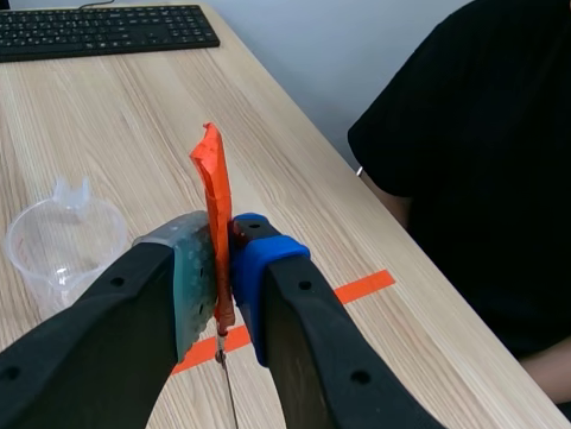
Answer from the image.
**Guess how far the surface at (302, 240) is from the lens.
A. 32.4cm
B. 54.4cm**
B. 54.4cm

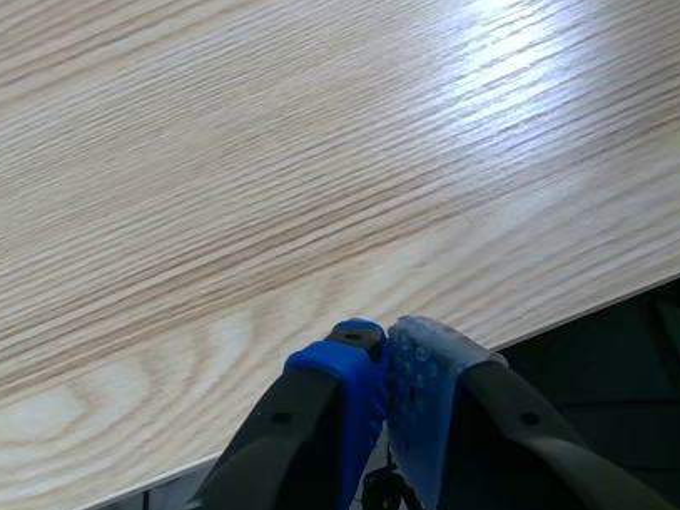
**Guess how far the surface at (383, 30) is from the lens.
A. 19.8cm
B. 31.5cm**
A. 19.8cm

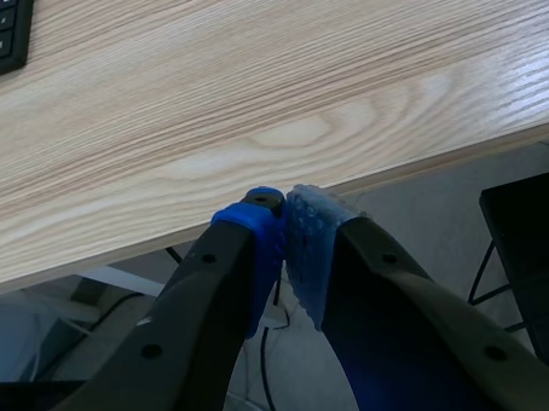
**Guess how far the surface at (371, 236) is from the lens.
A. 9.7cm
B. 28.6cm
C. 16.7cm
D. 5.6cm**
A. 9.7cm

